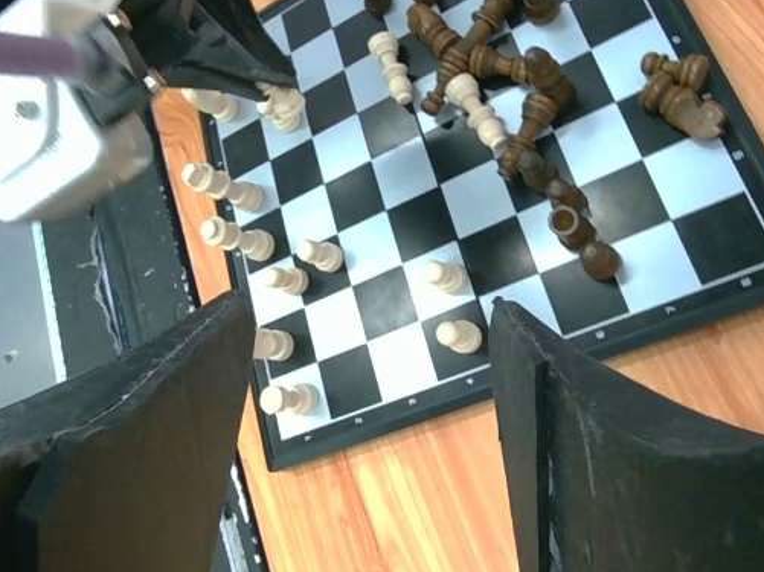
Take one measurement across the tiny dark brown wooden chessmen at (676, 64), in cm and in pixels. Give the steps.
Actual size ≈ 2.8 cm
Opposite edges: (646, 54), (707, 75)
Size in pixels = √((707 - 646)² + (75 - 54)²) = 65 px
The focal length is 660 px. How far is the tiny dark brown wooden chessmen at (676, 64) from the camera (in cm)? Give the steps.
Depth = focal length × actual size / size in pixels = 660 × 2.8 / 65 = 28.4 cm
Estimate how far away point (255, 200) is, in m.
0.388
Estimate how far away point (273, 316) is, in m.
0.371
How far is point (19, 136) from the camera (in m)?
0.163
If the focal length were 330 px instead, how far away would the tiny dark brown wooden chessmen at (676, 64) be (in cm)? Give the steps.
Depth = focal length × actual size / size in pixels = 330 × 2.8 / 65 = 14.2 cm
